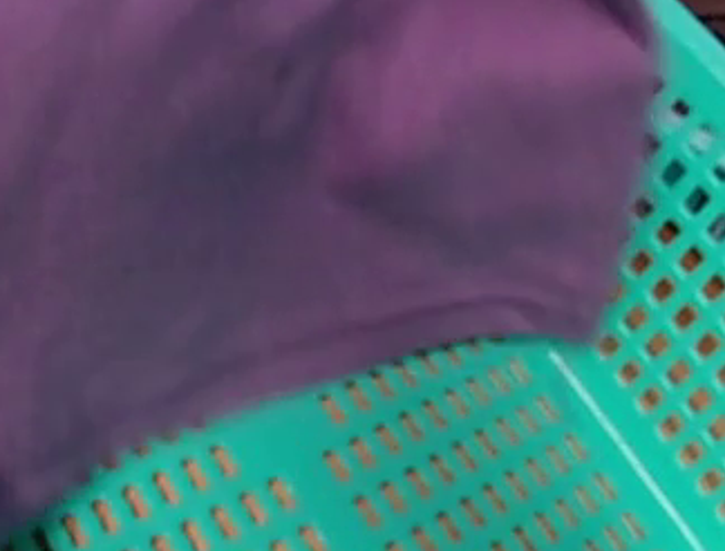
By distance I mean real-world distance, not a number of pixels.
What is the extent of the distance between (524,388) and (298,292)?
0.261 ft

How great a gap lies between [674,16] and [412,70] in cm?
8.4

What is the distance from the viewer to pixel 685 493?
26.7 centimetres

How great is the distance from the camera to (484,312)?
275 mm

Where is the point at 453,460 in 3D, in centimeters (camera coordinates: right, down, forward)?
(2.5, 5.1, 25.9)

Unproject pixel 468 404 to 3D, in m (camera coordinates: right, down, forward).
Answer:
(0.031, 0.037, 0.272)

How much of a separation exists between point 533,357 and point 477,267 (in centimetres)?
4.3

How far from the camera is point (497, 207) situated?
0.250m

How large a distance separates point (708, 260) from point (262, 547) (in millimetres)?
144

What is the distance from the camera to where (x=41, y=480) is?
216 millimetres

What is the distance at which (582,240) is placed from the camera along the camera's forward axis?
26.0 cm

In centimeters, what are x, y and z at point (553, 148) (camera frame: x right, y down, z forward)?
(4.9, -3.3, 24.0)

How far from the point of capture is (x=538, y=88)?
229 mm

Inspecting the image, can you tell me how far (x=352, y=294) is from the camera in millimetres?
256

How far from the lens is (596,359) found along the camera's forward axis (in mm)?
284

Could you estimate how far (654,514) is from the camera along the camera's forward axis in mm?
267
